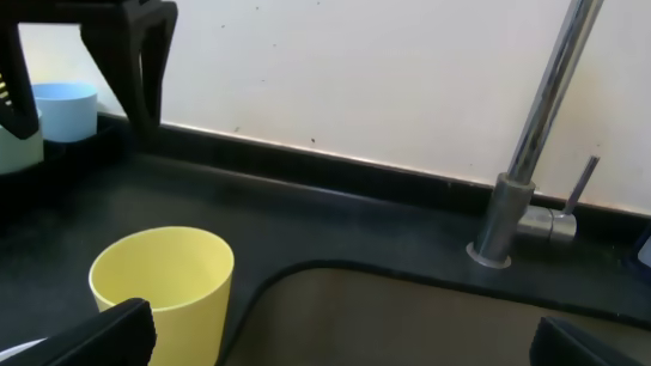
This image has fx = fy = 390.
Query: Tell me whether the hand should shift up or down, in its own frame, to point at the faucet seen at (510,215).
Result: down
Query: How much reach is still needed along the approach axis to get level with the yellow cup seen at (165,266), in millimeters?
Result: 135
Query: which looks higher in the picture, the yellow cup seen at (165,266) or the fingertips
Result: the yellow cup seen at (165,266)
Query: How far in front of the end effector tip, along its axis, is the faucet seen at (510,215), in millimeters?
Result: 267
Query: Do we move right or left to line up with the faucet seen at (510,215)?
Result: right
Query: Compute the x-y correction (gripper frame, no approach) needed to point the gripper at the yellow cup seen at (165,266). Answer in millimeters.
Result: 122 to the left, then 92 down
